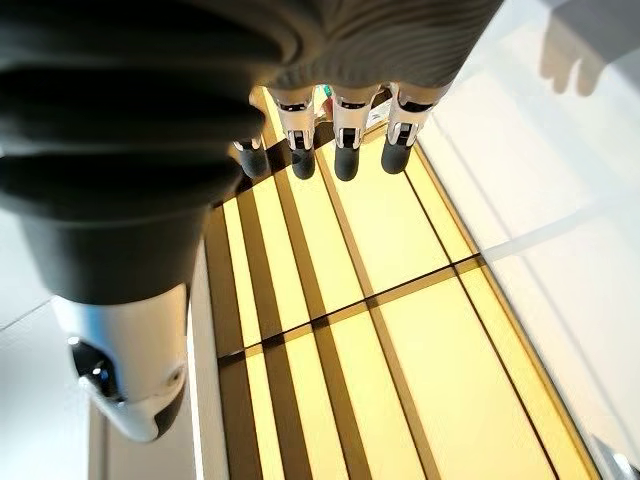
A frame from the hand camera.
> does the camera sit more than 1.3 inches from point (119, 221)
yes
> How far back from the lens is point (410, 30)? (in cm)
7.2 centimetres
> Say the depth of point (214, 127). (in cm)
6.2 centimetres
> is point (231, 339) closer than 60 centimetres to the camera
no
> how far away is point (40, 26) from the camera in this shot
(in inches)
1.7 inches
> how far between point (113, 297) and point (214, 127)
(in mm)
43 millimetres
